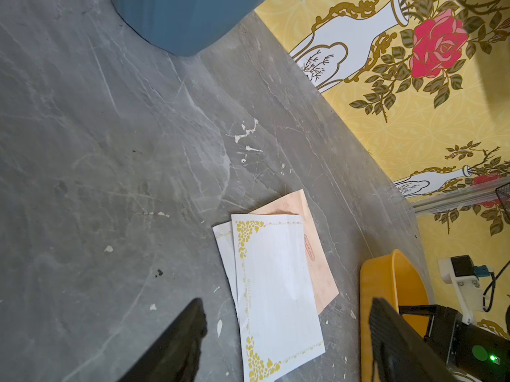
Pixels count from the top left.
direction to move the paper at (279, 320) to reach the small potted plant, left or right: left
the on-screen vertical direction for getting the small potted plant to the paper at (279, 320) is down
